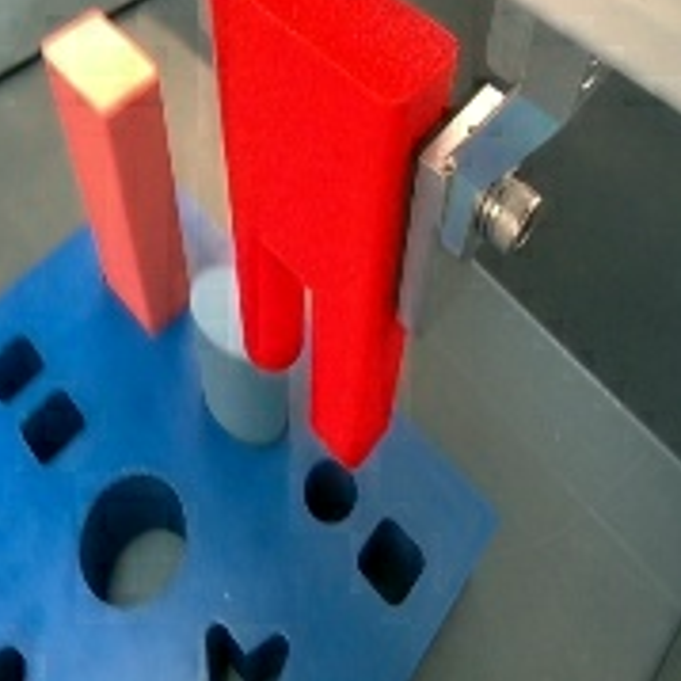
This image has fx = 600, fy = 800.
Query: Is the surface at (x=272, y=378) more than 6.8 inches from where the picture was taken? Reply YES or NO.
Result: YES
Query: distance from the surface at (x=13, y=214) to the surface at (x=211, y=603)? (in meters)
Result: about 0.254 meters
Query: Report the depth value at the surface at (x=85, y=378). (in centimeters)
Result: about 26.8 centimeters
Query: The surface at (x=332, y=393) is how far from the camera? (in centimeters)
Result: about 16.7 centimeters
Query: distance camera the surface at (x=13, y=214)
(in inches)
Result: about 14.6 inches
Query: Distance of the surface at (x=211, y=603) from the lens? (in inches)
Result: about 9.0 inches
